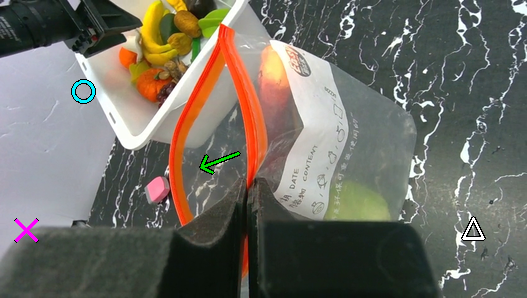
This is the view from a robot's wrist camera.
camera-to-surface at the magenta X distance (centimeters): 64
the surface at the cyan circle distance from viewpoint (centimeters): 67
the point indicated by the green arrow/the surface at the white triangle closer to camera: surface at the white triangle
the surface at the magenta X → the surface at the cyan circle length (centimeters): 36
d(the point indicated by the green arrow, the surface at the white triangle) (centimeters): 43
